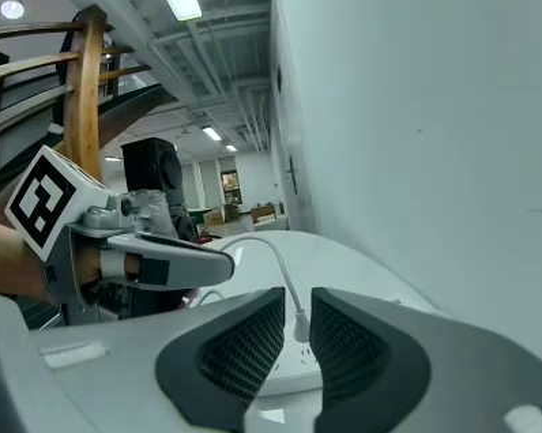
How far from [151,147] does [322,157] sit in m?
2.13

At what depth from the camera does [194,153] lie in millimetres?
4433

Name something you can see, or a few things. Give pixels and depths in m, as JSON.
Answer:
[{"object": "strip", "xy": [288, 364], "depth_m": 0.209}]

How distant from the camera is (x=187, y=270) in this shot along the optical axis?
156 millimetres

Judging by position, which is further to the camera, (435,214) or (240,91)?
(240,91)

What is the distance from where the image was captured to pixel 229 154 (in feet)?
13.95

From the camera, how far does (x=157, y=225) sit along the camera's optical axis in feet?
5.43

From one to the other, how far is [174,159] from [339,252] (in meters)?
2.56

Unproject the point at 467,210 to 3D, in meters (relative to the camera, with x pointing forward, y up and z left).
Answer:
(0.167, 0.000, -0.211)

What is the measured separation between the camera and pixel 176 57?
71.08 inches

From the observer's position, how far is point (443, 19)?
110mm

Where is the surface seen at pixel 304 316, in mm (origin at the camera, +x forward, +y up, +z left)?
(223, -114, -35)

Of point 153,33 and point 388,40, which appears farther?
point 153,33

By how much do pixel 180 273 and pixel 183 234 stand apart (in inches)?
102.90

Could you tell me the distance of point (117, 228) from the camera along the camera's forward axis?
0.565ft

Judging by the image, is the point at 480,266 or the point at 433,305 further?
the point at 433,305

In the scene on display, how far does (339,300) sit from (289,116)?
1.31 metres

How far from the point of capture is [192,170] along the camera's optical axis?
14.623ft
